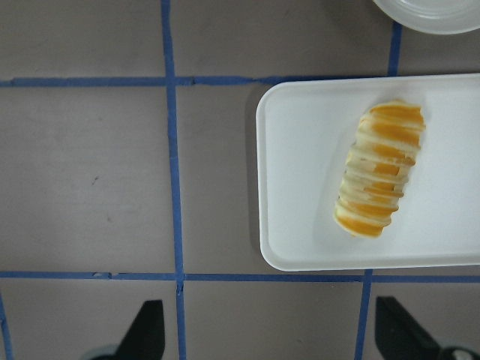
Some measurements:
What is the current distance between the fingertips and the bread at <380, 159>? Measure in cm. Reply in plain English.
The bread at <380, 159> is 24.1 cm away.
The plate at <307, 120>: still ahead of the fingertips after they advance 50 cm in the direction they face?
no
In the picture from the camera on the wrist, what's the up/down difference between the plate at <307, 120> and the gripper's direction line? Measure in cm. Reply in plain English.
10.3 cm up in the wrist view.
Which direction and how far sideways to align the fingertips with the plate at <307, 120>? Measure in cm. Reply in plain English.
It comes to 6.0 cm to the right.
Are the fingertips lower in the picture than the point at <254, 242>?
Yes.
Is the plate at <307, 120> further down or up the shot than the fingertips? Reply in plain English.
In the shot, the plate at <307, 120> appears further up.
